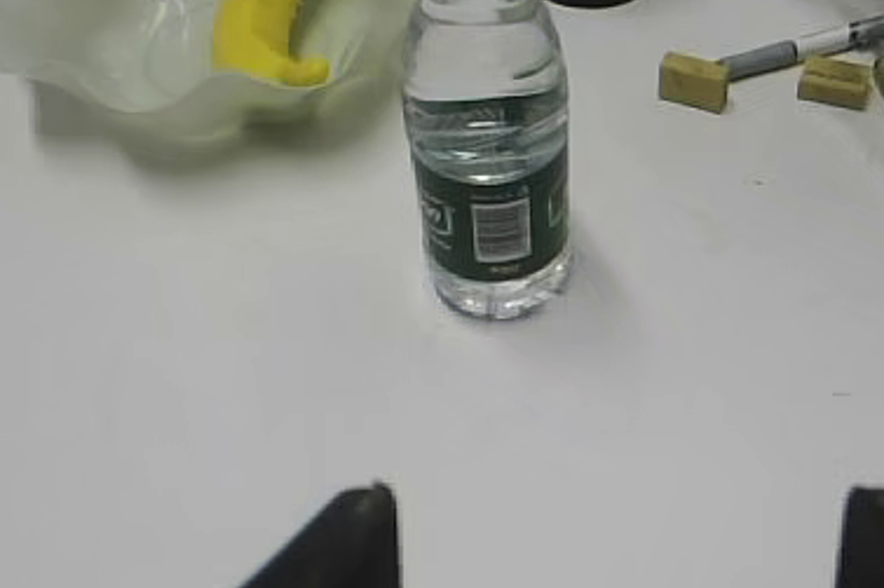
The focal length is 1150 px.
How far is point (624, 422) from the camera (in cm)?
42.3
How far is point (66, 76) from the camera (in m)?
0.513
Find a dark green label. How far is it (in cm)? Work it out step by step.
Location: (491, 233)
Opposite edges: (423, 219), (568, 212)
Size in pixels = sqrt((568 - 423)^2 + (219 - 212)^2) = 145 px
Actual size ≈ 5.4 cm
Depth = focal length * actual size / size in pixels = 1150 * 5.4 / 145 = 42.8 cm
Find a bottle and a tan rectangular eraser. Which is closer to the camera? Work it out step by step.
Bottle: pixel (486, 78), depth ≈ 37.5 cm
Tan rectangular eraser: pixel (695, 80), depth ≈ 53.2 cm
Comparison: 37.5 < 53.2
Closer to the camera: bottle
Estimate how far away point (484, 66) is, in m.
0.373
